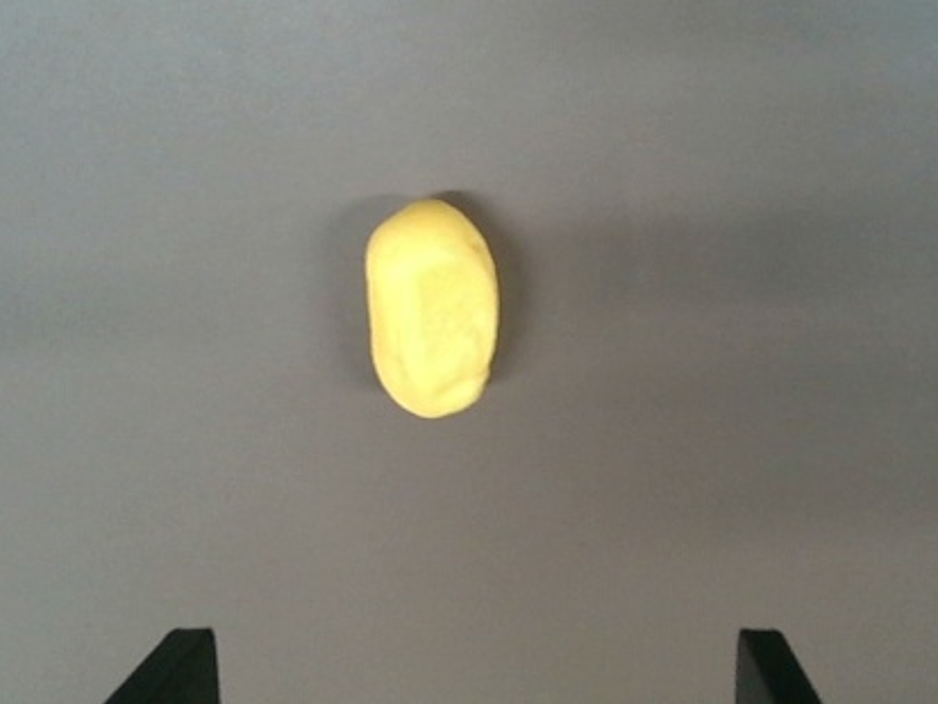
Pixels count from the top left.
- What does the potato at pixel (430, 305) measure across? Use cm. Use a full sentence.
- Side to side, the width of the potato at pixel (430, 305) is about 5.2 centimeters.
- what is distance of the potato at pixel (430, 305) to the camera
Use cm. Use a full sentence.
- The depth of the potato at pixel (430, 305) is 33.8 centimeters.
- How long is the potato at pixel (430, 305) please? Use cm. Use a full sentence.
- The longest side of the potato at pixel (430, 305) is approximately 8.9 centimeters.
